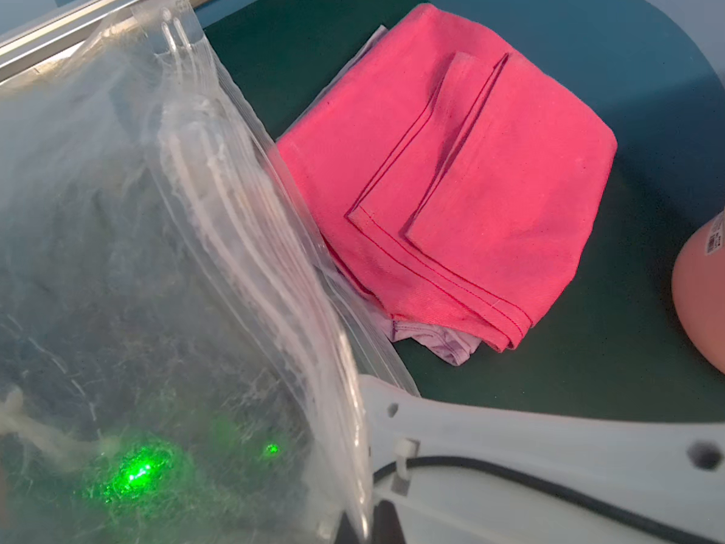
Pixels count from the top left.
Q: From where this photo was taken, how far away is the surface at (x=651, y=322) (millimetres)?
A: 397
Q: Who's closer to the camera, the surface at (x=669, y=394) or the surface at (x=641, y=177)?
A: surface at (x=669, y=394)
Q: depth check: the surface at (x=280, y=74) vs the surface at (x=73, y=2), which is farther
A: surface at (x=280, y=74)
